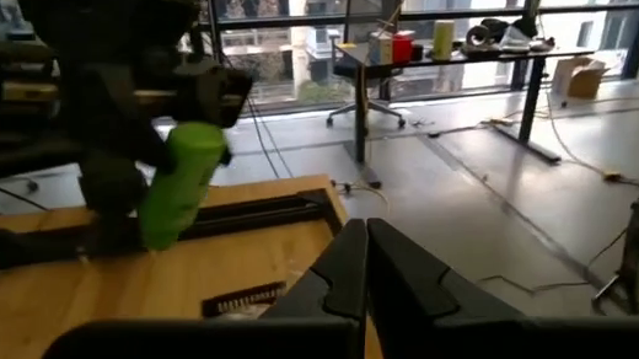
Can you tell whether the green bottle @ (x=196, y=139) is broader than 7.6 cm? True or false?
false
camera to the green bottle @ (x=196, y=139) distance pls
Depth: 10.0 in.
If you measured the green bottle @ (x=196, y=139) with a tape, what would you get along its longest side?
3.9 in.
